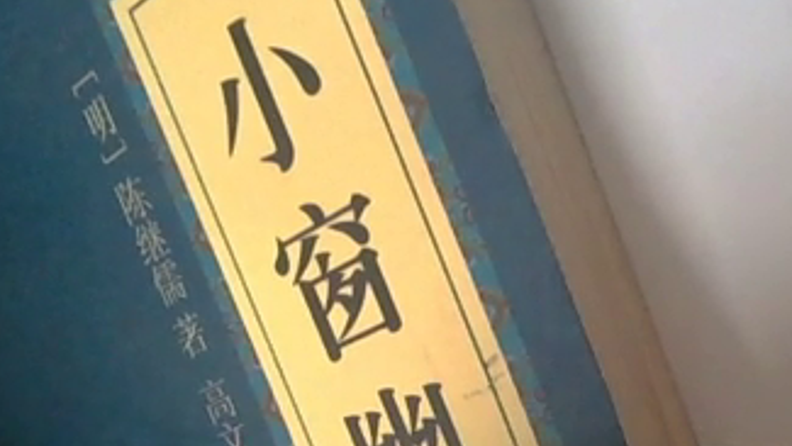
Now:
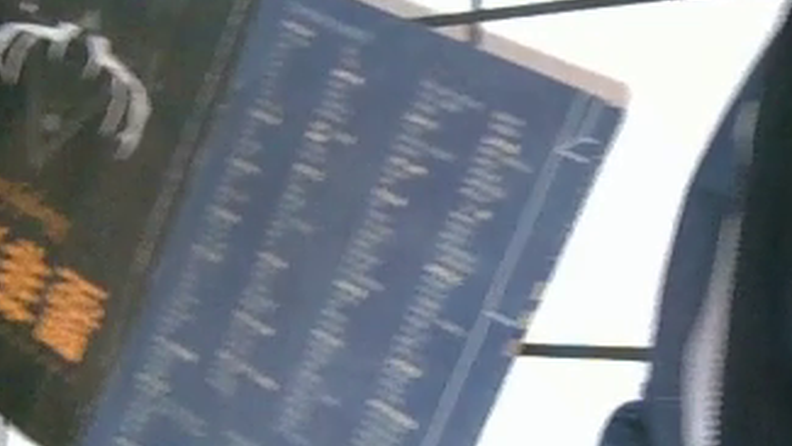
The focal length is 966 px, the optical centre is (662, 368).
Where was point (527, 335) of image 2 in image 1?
out of view
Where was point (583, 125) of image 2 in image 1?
out of view
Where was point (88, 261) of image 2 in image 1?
out of view
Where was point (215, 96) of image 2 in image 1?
out of view
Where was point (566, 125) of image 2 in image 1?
out of view
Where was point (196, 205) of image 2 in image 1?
out of view
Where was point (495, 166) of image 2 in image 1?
out of view
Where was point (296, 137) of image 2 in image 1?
out of view
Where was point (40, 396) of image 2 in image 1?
out of view
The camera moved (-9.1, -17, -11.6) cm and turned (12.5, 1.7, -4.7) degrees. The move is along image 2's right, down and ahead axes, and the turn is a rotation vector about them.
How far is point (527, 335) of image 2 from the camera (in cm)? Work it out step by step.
In image 1: out of view, so can't triangulate
Depth by eye ≈ 27.4 cm
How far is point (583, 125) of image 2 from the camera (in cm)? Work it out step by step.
In image 1: out of view, so can't triangulate
Depth by eye ≈ 26.2 cm
